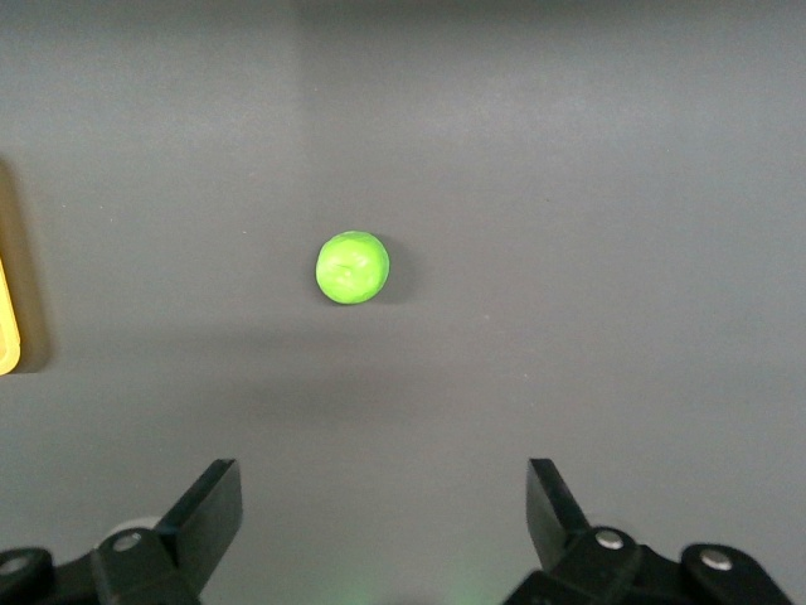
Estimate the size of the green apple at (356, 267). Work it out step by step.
Actual span ≈ 7.8 cm
Endpoints: (315, 267), (389, 267)
Apparent span = 389 - 315 = 74 px
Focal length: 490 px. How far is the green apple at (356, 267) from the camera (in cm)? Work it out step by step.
Depth = focal length · actual span / apparent span = 490 · 7.8 / 74 = 51.6 cm
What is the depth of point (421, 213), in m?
0.541
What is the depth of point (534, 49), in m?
0.497
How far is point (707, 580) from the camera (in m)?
0.090
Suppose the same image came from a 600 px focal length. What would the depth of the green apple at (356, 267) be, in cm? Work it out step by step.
Depth = focal length · actual span / apparent span = 600 · 7.8 / 74 = 63.2 cm
